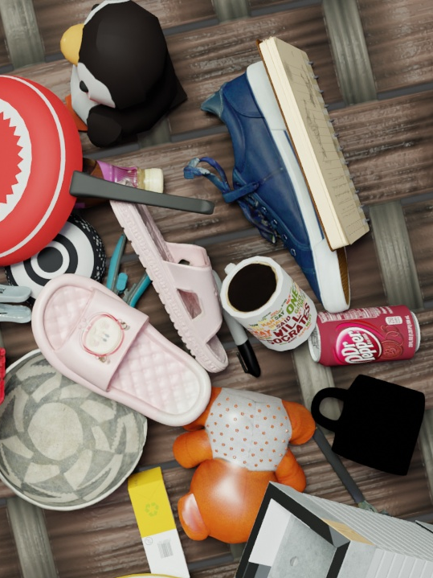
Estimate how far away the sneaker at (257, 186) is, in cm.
83.9
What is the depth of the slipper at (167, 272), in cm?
81.7
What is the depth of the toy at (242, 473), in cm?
84.4
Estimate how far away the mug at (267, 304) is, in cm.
83.2
